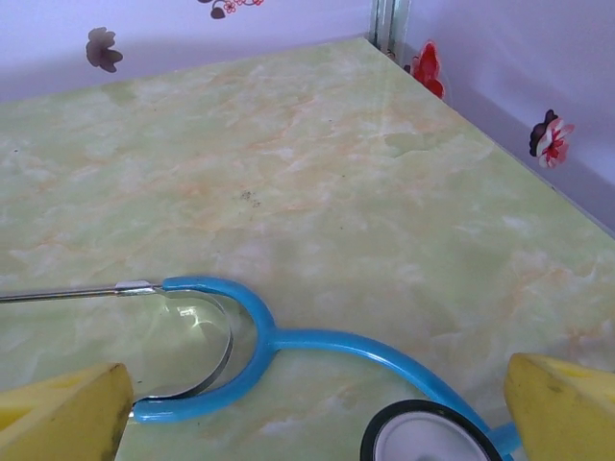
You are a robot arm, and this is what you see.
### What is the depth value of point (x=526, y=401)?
85 mm

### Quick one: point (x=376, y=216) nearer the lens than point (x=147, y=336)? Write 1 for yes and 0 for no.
0

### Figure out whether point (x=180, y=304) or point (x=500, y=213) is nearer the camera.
point (x=180, y=304)

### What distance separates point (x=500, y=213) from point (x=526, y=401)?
167 mm

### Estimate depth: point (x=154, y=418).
149 mm

